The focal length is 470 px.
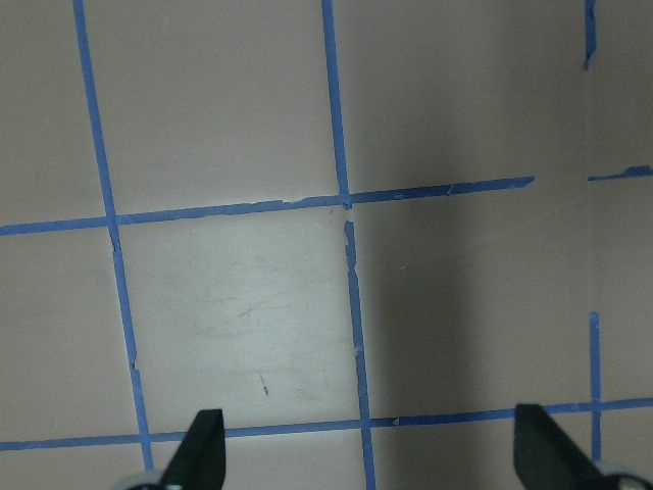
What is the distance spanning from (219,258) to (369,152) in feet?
0.613

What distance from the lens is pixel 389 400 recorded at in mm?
507

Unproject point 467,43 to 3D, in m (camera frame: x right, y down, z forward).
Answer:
(0.135, -0.199, 0.462)

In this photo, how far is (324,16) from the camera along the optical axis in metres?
0.457

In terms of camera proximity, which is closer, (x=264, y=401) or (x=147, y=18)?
(x=147, y=18)

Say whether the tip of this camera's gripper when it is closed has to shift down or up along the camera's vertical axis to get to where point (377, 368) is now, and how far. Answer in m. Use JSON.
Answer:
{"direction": "down", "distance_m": 0.071}

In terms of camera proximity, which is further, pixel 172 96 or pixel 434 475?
pixel 434 475

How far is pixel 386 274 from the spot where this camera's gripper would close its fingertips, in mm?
334

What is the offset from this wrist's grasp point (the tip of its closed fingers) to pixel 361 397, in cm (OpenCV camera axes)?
(2.2, 10.3, 34.5)

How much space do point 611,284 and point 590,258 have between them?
1.43 inches

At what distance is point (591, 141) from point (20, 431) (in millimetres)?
670

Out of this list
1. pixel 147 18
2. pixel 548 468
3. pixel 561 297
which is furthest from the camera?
pixel 561 297

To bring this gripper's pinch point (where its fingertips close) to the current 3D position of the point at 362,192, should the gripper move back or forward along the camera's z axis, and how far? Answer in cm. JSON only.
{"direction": "forward", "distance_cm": 31.9}

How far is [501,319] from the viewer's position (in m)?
0.497

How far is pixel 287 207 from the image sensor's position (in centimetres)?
47.9

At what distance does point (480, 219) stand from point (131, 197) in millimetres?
355

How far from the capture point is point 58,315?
1.614 feet

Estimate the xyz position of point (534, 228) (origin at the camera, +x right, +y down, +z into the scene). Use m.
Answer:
(0.210, -0.019, 0.486)

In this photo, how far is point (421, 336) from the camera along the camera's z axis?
1.636 feet

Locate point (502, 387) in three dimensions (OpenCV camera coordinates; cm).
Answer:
(18.5, 15.0, 50.7)

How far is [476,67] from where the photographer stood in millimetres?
465

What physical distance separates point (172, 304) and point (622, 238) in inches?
18.53

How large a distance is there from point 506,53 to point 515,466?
42.5cm

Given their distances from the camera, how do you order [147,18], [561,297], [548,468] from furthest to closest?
[561,297]
[147,18]
[548,468]

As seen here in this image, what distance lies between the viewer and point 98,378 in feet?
1.643

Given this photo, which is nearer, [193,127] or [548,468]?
[548,468]

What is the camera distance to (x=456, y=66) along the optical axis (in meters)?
0.465
